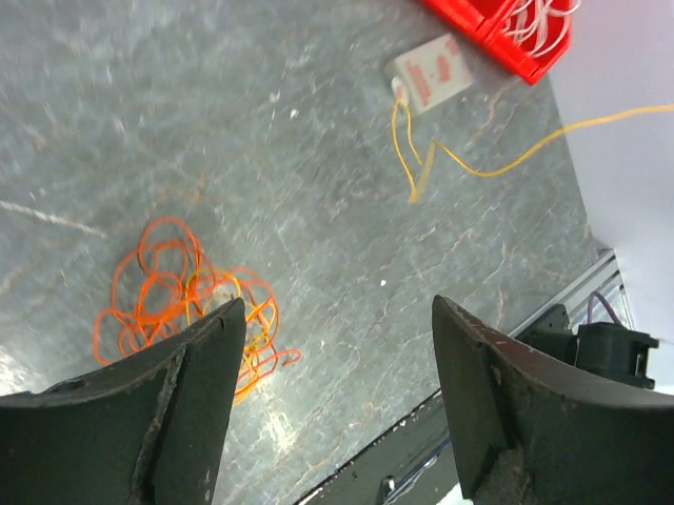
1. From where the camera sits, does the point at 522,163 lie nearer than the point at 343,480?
no
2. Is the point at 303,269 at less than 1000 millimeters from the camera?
yes
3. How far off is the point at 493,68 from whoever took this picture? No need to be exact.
600 millimeters
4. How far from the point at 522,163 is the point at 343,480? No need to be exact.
501 millimeters
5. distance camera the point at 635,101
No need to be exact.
637 millimeters
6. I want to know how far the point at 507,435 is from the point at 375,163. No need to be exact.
410 millimeters
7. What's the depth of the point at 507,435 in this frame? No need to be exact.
82 millimeters
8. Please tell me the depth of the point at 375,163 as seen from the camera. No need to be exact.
468 millimeters
